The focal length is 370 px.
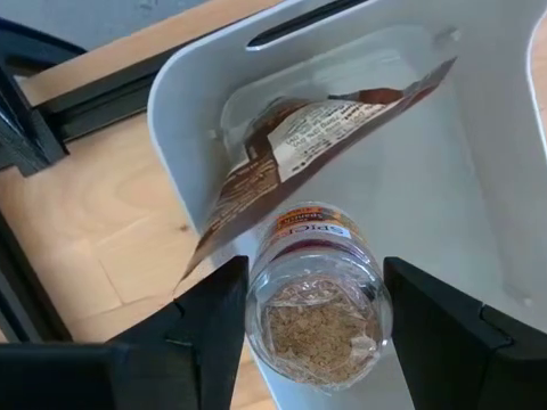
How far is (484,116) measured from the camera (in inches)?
6.74

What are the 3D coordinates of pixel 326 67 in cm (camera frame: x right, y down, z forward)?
(2.7, -7.0, 18.8)

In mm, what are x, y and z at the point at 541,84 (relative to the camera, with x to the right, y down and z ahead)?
(141, -63, 189)

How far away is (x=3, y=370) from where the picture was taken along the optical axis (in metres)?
0.035

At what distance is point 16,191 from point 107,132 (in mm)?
65

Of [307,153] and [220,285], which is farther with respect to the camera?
[307,153]

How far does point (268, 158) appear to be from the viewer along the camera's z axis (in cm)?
13.9

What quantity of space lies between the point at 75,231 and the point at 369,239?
170 mm

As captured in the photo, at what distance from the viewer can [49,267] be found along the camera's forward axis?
221 millimetres

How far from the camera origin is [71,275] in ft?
0.729

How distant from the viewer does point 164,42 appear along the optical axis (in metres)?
0.192

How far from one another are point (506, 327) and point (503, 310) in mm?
185

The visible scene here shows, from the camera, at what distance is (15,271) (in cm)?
21.0

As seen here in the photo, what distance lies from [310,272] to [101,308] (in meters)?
0.186

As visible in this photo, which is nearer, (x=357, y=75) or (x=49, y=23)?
(x=357, y=75)

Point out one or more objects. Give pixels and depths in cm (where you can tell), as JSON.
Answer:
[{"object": "clear bin", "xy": [482, 171]}, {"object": "brown packet", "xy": [300, 137], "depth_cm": 13.3}, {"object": "spice jar", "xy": [313, 298], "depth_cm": 8.7}]

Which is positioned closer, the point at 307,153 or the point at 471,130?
the point at 307,153

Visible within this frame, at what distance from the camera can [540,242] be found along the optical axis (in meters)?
0.167
